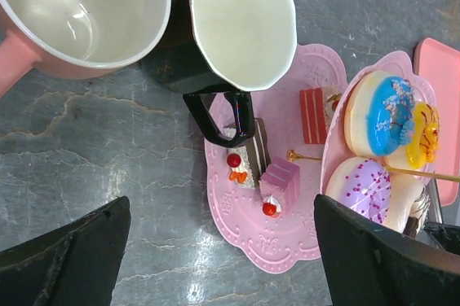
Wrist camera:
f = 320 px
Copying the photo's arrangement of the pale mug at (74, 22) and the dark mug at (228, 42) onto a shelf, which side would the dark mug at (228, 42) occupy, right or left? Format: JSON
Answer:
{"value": "right"}
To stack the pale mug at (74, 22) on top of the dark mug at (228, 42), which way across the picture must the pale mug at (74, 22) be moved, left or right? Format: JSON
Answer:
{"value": "right"}
